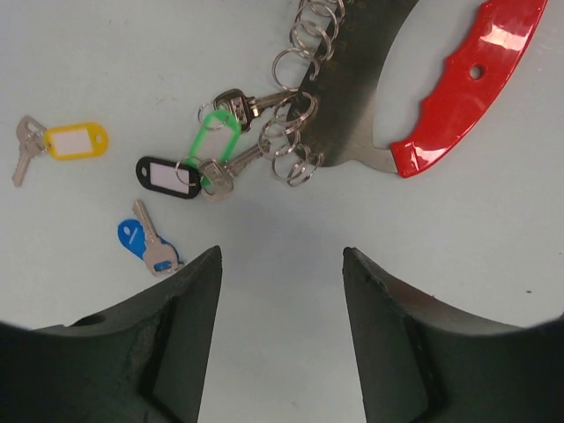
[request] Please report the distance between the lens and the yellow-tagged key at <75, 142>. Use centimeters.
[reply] Depth: 22.5 cm.
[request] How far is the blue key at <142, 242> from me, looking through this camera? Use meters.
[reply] 0.230 m, roughly.
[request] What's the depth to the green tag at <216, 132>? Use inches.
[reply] That's 7.9 in.
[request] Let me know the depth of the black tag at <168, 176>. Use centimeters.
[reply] Close to 21.0 cm.
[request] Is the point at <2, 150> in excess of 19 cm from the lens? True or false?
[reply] true
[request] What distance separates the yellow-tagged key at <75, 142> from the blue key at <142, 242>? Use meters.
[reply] Just about 0.079 m.
